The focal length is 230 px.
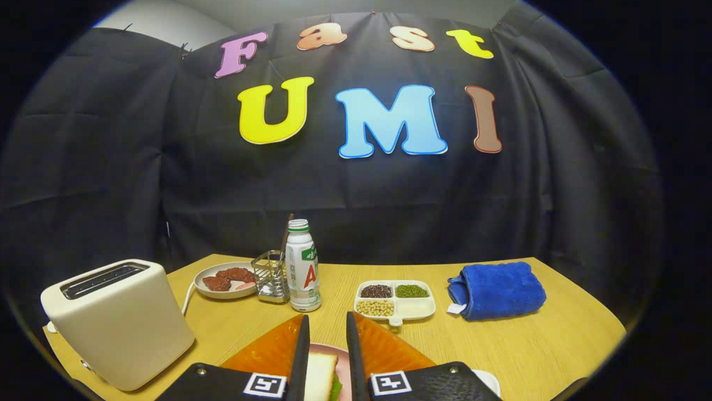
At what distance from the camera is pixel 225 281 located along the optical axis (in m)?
0.490

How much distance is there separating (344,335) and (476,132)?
821mm

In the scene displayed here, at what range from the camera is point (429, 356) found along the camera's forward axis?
251 millimetres

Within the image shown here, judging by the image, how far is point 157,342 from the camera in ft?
0.507

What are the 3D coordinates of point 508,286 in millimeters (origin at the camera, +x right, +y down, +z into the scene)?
(291, 169, 331)

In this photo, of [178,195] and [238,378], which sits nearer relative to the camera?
[238,378]

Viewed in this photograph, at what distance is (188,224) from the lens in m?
0.845

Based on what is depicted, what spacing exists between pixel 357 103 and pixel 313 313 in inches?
29.94

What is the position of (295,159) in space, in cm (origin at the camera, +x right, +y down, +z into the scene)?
(-21.3, -17.3, 79.7)

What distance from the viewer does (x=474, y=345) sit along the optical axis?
0.837 ft

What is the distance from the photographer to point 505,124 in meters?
0.715

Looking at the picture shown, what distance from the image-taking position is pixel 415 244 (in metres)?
0.754

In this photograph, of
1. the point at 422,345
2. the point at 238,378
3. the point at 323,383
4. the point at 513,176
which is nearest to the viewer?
the point at 238,378

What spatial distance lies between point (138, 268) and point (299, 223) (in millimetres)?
300

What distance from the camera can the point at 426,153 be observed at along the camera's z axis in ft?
2.444

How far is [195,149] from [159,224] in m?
0.477

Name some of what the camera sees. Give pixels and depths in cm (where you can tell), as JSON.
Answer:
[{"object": "orange mat", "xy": [268, 352], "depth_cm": 7.8}, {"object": "cream toaster", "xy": [117, 321]}, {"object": "wooden table", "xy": [549, 355]}, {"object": "white bottle", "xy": [302, 269], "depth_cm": 39.5}, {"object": "folded blue towel", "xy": [496, 289], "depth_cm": 33.2}, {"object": "wire rack", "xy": [270, 276]}]
